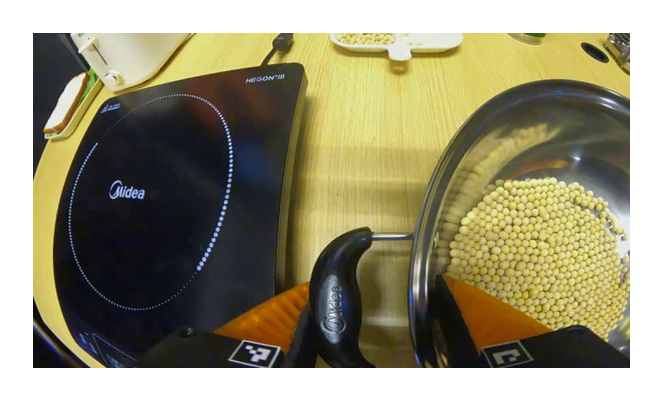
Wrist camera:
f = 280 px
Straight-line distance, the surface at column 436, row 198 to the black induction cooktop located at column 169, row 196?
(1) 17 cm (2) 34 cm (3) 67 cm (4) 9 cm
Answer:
1
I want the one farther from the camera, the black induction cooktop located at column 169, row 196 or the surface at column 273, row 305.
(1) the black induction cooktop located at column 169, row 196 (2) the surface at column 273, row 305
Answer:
1
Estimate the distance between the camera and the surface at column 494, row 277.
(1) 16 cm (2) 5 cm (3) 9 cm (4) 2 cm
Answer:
1
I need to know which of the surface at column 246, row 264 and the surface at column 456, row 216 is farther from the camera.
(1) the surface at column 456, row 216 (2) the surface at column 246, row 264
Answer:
1
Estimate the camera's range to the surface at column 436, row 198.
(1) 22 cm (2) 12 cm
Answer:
2
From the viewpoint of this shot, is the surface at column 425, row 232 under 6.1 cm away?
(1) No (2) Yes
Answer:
1
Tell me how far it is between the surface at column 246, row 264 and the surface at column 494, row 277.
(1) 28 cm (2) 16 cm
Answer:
2
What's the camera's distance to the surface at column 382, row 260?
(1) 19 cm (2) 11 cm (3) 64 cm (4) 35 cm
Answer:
1
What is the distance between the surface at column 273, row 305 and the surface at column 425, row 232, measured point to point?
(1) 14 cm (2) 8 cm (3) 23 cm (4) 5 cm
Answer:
2
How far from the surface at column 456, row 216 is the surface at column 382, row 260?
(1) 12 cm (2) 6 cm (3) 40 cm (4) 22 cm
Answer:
2
